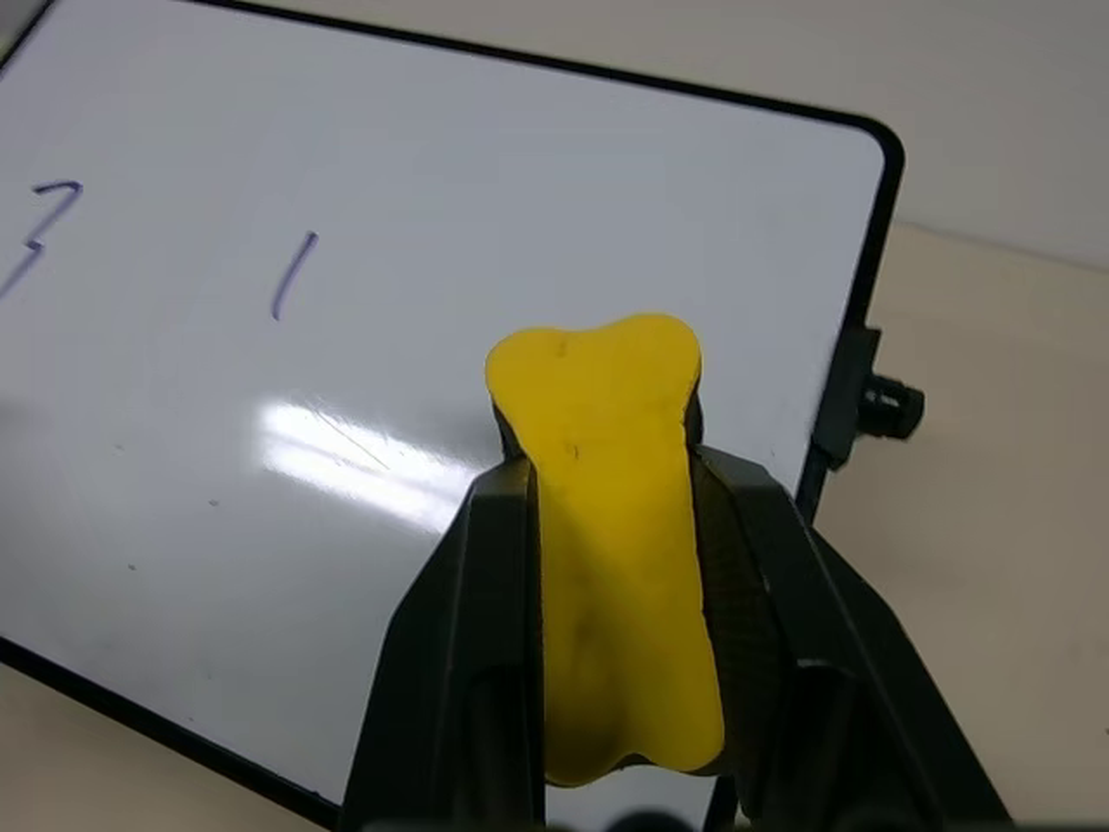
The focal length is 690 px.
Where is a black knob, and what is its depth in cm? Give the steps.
Location: (888, 411)
Endpoints: (884, 438), (898, 382)
Span in pixels = sqrt((898 - 884)^2 + (438 - 382)^2) = 58 px
Physical span ≈ 1.3 cm
Distance from the camera = focal length * physical span / span in pixels = 690 * 1.3 / 58 = 15.5 cm
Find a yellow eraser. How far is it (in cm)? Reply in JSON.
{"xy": [598, 522], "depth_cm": 9.3}
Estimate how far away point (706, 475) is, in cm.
9.0
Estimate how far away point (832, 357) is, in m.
0.153
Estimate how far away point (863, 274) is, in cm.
15.9
